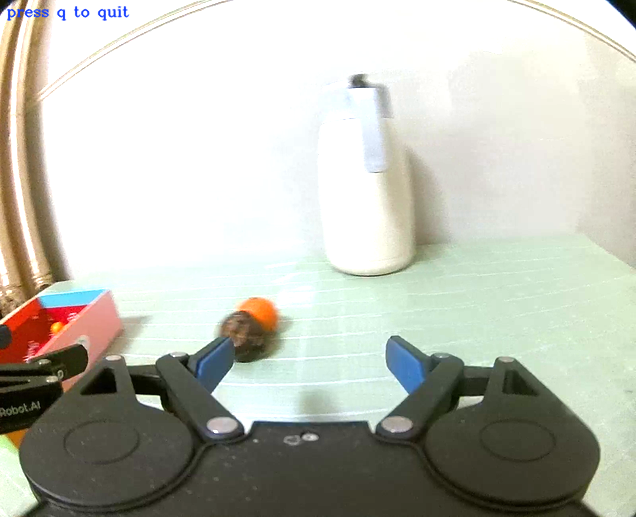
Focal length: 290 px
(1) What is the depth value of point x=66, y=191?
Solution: around 52.5 cm
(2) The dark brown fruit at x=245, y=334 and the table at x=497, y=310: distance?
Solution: around 25.3 cm
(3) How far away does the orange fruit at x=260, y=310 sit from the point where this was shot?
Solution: around 27.1 cm
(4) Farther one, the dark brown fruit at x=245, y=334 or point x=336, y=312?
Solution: point x=336, y=312
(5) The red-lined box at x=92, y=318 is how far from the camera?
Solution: around 25.6 cm
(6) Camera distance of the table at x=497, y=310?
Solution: around 26.4 cm
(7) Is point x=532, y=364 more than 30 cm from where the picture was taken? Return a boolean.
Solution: false
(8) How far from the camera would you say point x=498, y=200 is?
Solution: around 44.9 cm
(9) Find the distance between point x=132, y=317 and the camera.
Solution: around 34.6 cm
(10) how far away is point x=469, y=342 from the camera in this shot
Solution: around 22.8 cm
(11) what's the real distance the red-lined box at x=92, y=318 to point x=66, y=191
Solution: around 51.8 cm
